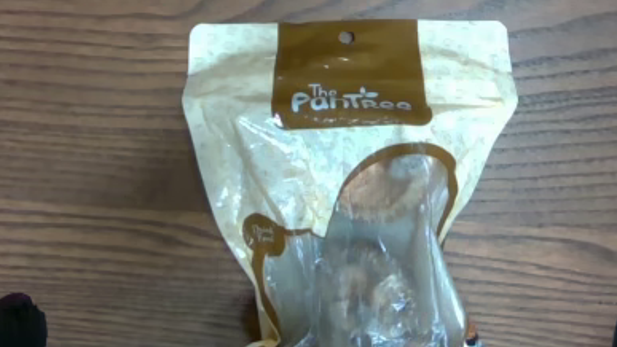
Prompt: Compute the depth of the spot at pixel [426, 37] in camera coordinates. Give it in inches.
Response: 10

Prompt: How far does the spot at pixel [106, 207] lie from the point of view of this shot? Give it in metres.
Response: 0.26

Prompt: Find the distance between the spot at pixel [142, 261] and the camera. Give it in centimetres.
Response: 26

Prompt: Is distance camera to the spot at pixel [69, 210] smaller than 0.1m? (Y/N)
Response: N

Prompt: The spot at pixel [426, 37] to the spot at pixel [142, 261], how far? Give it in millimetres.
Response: 180

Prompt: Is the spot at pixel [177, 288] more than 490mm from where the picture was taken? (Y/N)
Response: N

